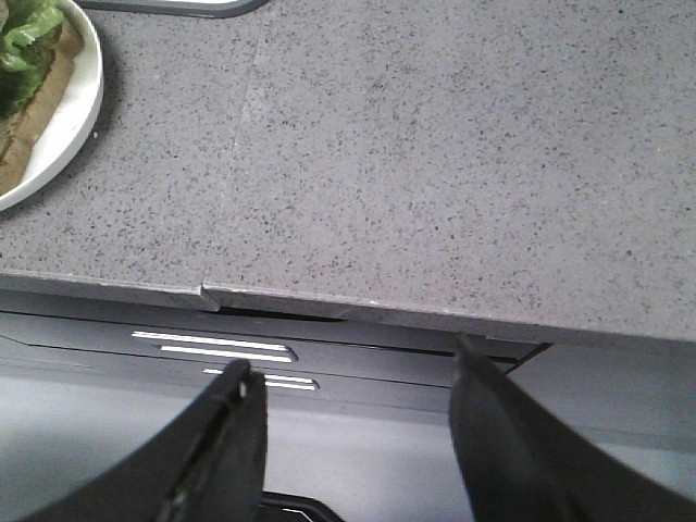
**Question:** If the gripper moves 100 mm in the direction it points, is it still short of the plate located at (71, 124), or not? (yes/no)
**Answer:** Yes.

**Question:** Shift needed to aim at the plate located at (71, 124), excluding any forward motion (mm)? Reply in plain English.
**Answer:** Needs 176 mm left and 25 mm up to point at the plate located at (71, 124).

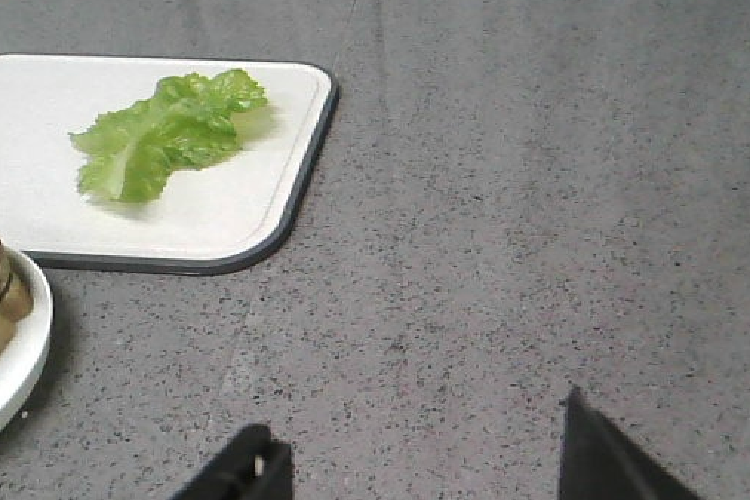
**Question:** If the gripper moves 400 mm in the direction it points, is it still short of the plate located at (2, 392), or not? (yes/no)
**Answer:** No.

